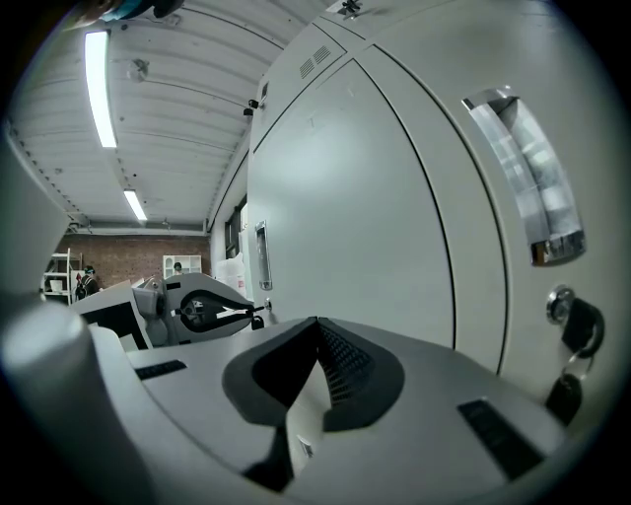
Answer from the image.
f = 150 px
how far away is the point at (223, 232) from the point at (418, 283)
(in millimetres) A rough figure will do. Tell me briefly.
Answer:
Approximately 4209 mm.
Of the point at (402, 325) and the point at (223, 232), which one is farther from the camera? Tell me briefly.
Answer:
Probably the point at (223, 232).
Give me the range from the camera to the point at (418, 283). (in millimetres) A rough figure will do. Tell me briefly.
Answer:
About 82 mm from the camera.
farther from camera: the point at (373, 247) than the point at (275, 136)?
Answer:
Nope
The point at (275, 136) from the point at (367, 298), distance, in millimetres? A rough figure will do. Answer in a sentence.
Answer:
My estimate is 275 mm.
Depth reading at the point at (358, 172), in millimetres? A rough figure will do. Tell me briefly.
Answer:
Looks like 112 mm.
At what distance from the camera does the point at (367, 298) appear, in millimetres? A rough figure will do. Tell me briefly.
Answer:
Looks like 107 mm.
